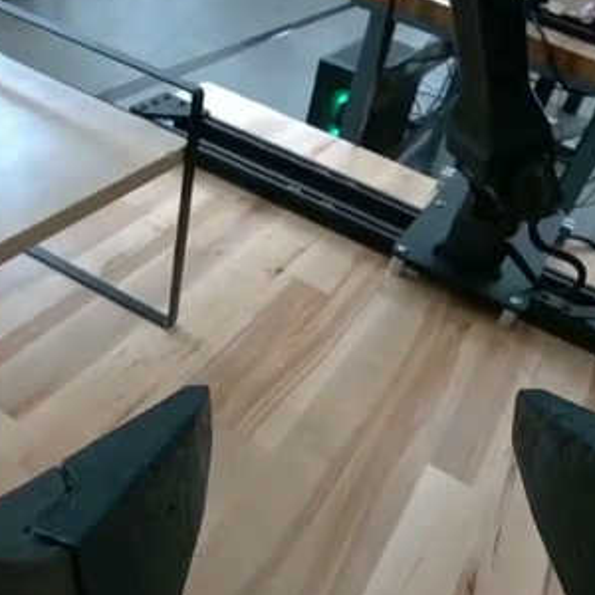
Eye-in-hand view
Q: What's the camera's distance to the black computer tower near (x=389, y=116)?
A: About 194.5cm.
